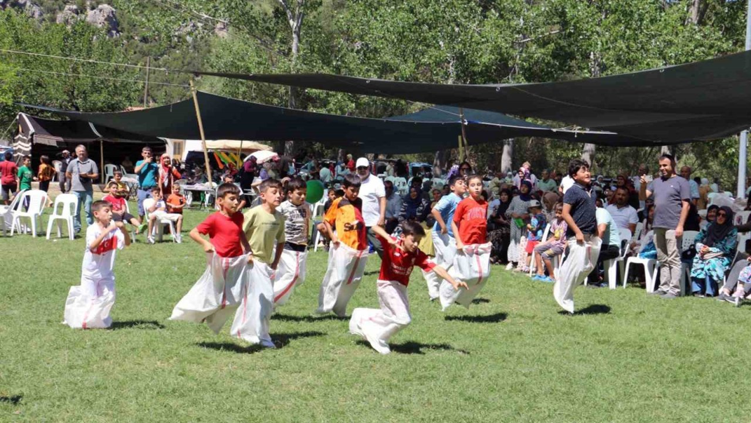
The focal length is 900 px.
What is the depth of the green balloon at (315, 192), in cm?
1418.8
